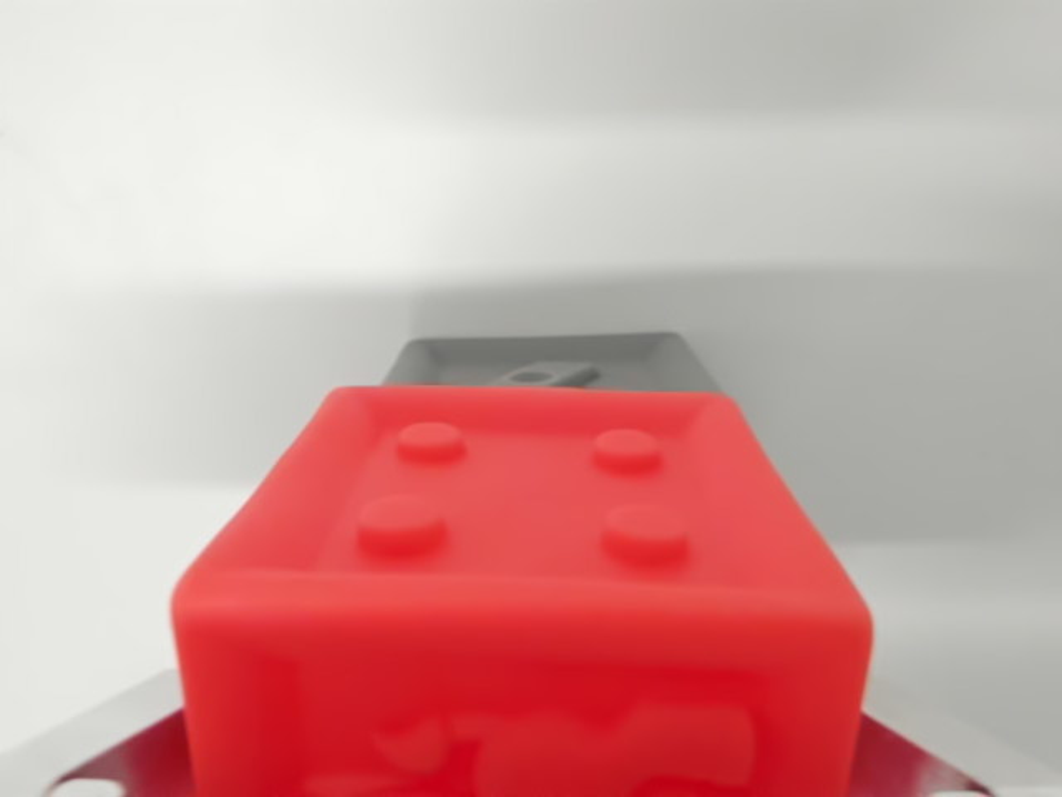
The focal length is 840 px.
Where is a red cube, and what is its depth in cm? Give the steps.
Pixel: (482, 590)
Edge pixels: (176, 591), (855, 591)
Span in the image = 855 − 176 = 679 px
Actual span ≈ 5.6 cm
Distance from the camera = focal length × actual span ÷ span in the image = 840 × 5.6 ÷ 679 = 6.9 cm
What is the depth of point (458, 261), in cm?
16.2
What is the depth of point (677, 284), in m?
0.16
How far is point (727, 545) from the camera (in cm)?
7.7
